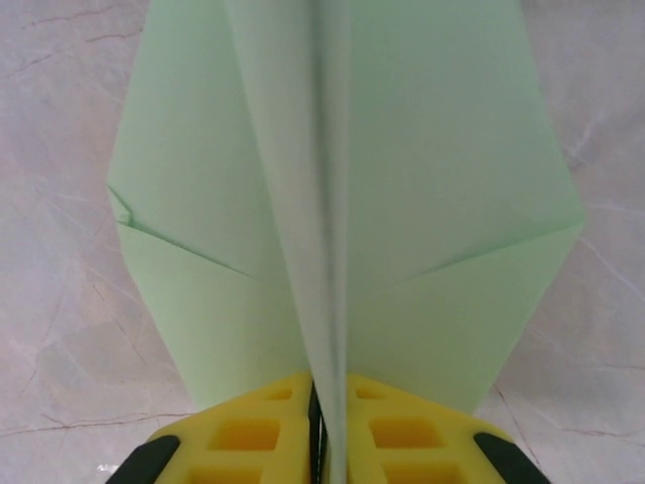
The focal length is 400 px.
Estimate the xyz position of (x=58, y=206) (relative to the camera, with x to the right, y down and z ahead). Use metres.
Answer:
(-0.060, -0.009, 0.091)

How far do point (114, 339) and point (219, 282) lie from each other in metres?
0.034

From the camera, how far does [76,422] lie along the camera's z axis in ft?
0.352

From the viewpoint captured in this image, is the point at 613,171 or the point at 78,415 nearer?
the point at 613,171

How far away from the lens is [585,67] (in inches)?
2.74

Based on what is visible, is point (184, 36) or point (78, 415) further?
point (78, 415)

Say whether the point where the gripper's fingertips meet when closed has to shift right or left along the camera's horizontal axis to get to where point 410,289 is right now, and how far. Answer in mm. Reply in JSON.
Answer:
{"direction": "right", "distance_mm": 18}

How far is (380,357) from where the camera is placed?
9.0cm

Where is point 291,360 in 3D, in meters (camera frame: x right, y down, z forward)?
(-0.006, 0.027, 0.093)

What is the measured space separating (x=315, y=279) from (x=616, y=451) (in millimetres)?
77

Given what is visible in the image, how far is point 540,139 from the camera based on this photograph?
0.073 m

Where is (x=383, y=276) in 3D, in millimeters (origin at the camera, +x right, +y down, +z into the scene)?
(14, 7, 84)

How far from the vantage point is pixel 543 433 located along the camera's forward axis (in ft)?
0.292

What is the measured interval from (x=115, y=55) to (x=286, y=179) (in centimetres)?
4.3

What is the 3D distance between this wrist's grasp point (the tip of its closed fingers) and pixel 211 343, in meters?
0.029

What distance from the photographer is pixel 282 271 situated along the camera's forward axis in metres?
0.087

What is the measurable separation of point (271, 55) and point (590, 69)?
58mm

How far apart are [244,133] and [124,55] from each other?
0.029 m

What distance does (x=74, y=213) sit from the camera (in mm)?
91

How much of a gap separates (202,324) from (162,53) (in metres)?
0.058

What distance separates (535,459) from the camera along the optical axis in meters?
0.091

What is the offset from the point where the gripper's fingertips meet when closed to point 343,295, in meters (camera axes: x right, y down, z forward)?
(0.004, -0.024, -0.006)

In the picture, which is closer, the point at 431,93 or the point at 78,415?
the point at 431,93

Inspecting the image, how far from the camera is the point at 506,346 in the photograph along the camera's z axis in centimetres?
8.5
